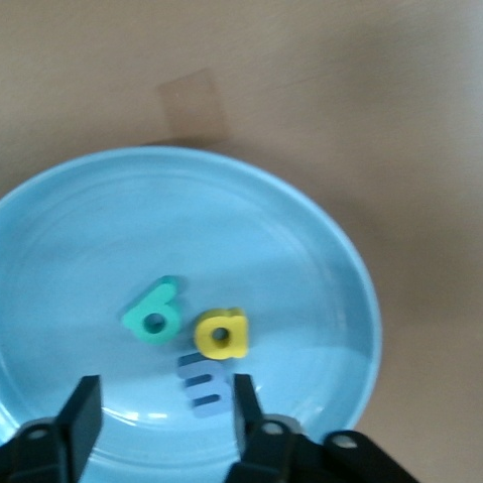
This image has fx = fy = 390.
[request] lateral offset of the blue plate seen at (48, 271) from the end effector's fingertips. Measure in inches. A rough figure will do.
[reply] 2 inches left
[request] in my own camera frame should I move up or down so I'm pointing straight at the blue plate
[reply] up
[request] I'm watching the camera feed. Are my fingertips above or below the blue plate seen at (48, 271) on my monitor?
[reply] below
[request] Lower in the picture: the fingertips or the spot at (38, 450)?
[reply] the spot at (38, 450)
